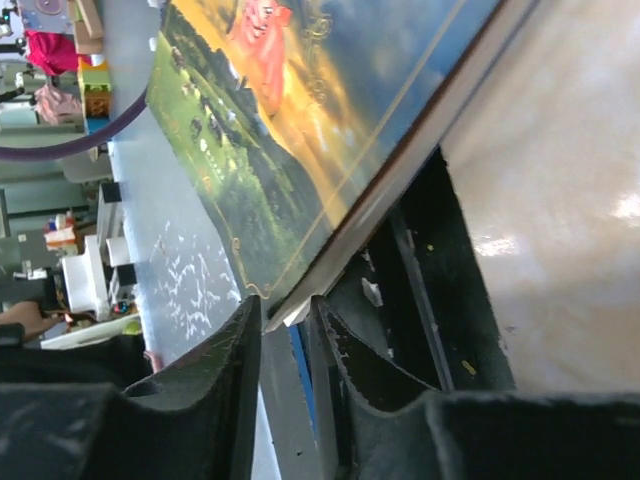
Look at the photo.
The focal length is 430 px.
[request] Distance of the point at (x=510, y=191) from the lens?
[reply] approx. 9.8 cm
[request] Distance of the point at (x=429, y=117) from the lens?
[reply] approx. 9.8 cm
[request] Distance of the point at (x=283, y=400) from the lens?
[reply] approx. 20.6 cm
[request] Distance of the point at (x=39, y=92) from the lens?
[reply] approx. 270.4 cm
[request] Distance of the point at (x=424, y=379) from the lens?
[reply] approx. 8.0 cm
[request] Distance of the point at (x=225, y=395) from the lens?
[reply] approx. 9.0 cm
